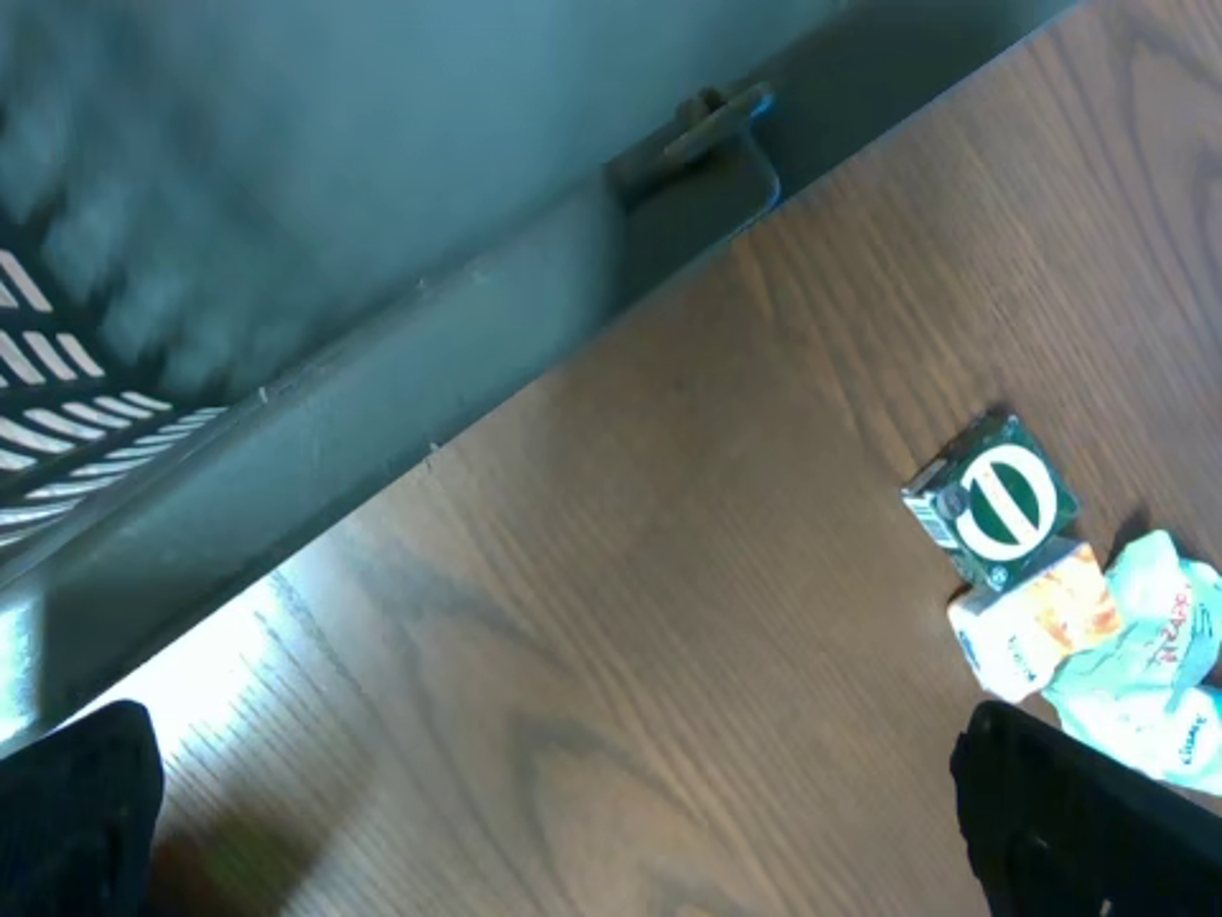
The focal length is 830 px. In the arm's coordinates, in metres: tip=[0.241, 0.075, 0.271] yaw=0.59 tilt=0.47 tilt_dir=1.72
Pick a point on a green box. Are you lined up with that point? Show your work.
Green box: at (989, 497)
Spot straight below the gripper: (413, 514)
Gap right in the image ≈ 0.272 m
Gap up in the image ≈ 0.008 m
Image right, in the arm's axes = (cos(yaw), sin(yaw)) = (cos(0.59), sin(0.59)) = (0.831, 0.556)
Image up, in the arm's axes = (-sin(yaw), cos(yaw)) = (-0.556, 0.831)
Move = gap right × image right + gap up × image up = 0.272 × (0.831, 0.556) + 0.008 × (-0.556, 0.831) = (0.222, 0.158) m
Target = tip + move = (0.241, 0.075) + (0.222, 0.158) = (0.463, 0.233) m
Distance to move = √(0.222² + 0.158²) = 0.272 m
Lined up (within 0.02 m)? 0.272 ≥ 0.02, so no
